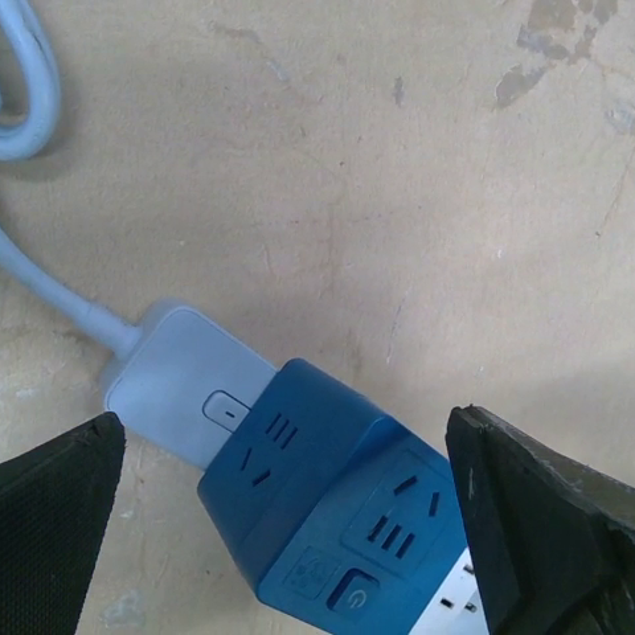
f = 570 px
What's the straight-line gap from fingertip to the plug @ (189, 377)? Roughly is fine. Answer in a sentence. -> From the fingertips, the distance to the plug @ (189, 377) comes to 5 cm.
